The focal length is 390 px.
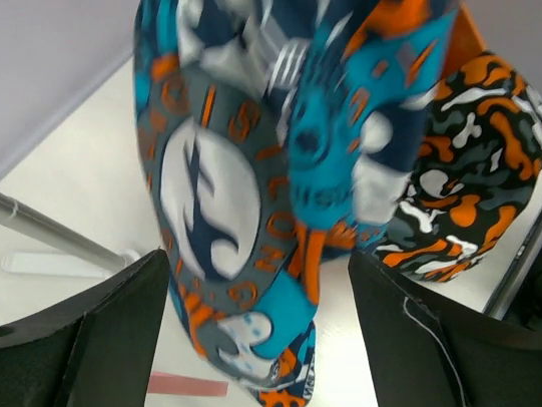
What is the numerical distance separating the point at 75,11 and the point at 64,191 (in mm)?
283

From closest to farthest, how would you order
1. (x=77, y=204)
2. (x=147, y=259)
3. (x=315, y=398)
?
(x=147, y=259) < (x=315, y=398) < (x=77, y=204)

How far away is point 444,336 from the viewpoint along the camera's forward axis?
0.249ft

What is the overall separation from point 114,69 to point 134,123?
0.134 meters

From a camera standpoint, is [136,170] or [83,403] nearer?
[83,403]

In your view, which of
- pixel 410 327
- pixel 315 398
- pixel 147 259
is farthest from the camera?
pixel 315 398

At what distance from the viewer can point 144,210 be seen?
59.1cm

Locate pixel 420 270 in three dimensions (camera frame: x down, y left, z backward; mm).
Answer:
(69, -154, -401)

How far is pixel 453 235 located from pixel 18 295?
1.888 feet

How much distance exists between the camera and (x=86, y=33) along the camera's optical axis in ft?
2.113

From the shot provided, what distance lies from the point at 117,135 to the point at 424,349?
65.4 cm

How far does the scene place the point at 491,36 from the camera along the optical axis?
0.614 m

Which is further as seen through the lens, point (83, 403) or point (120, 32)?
point (120, 32)

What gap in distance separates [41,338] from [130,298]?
0.037 m

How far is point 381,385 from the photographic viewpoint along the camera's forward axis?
0.377ft

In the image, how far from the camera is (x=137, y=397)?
11.1 cm

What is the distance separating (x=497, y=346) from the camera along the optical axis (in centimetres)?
6.4

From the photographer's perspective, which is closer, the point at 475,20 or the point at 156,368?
the point at 156,368

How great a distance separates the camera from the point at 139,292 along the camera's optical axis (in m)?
0.113

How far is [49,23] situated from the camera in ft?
1.921

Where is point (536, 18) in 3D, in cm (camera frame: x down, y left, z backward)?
(-26.2, -37.7, -55.8)

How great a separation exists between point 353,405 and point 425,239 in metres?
0.237

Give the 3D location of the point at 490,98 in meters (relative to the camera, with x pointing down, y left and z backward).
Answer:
(-0.113, -0.238, -0.425)
